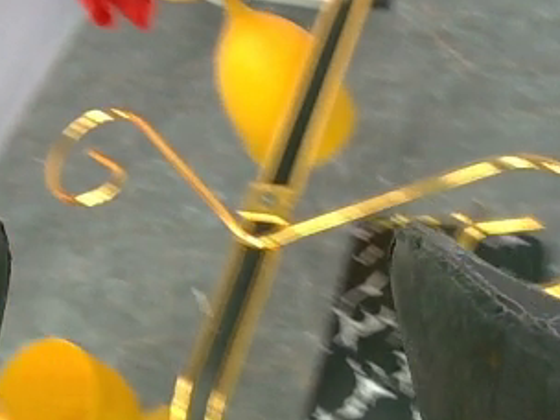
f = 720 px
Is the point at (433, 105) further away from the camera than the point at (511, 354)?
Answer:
Yes
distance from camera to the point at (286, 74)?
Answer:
Approximately 43 cm
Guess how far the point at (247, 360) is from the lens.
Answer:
Approximately 59 cm
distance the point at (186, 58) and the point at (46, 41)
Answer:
Approximately 27 cm
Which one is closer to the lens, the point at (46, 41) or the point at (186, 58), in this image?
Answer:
The point at (186, 58)
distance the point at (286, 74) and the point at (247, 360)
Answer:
Approximately 26 cm
